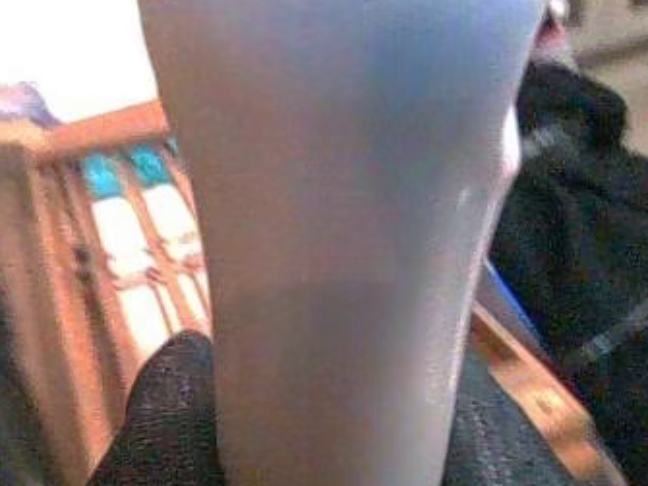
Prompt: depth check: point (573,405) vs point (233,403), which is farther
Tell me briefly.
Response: The farther one is point (573,405).

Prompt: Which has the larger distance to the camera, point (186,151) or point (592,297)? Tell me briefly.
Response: I'd go with point (592,297).

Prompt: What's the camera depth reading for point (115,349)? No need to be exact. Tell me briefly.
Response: I'd say 53 centimetres.

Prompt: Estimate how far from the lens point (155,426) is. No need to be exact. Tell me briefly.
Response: Around 7 centimetres.

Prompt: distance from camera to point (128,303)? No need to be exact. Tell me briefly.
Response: 58 centimetres.

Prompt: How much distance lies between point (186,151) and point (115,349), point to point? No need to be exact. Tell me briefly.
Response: Around 49 centimetres, point to point.

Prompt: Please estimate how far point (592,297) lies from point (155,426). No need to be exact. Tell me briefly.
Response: The distance is about 65 centimetres.

